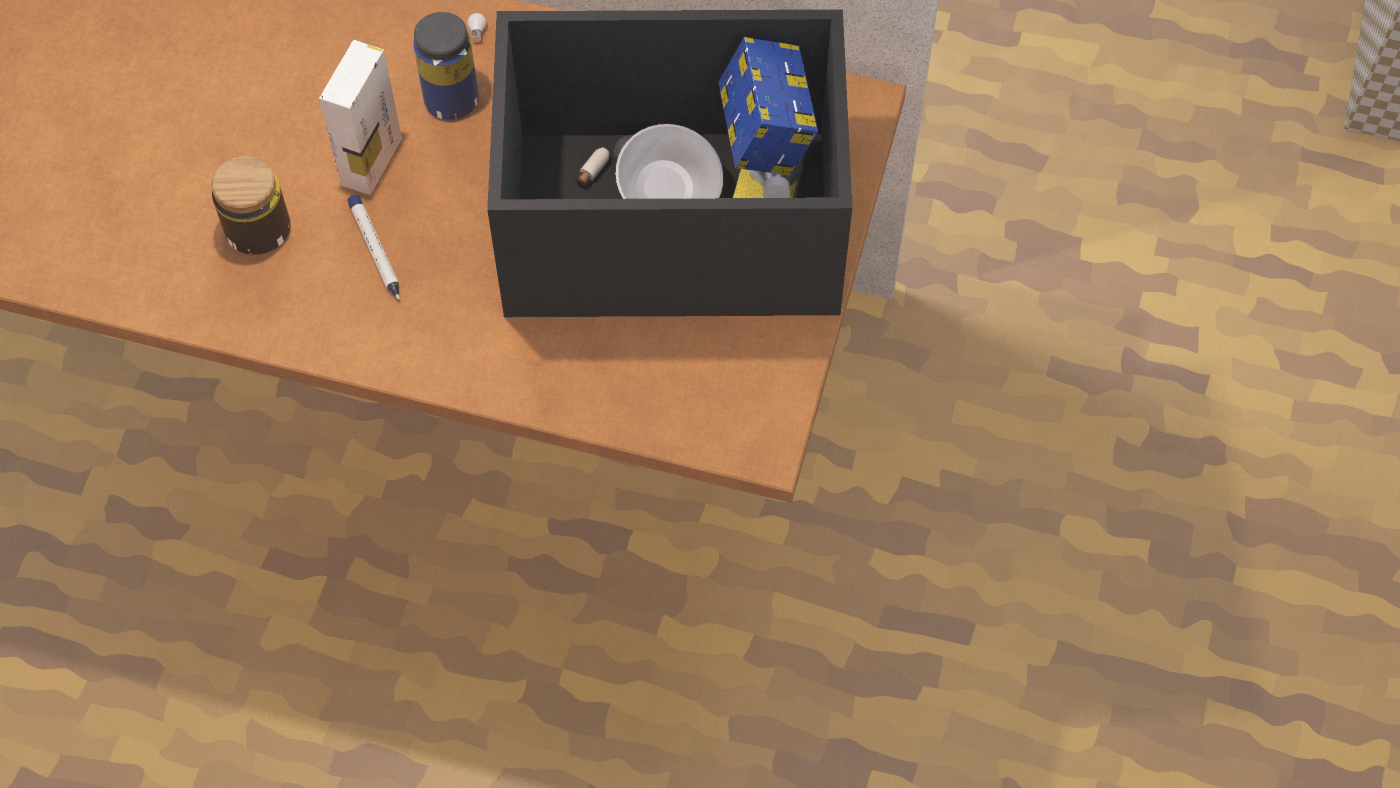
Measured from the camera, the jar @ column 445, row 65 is 2.50 m away.
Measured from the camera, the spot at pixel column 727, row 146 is 2.58 m away.
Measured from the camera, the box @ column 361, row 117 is 2.44 m away.
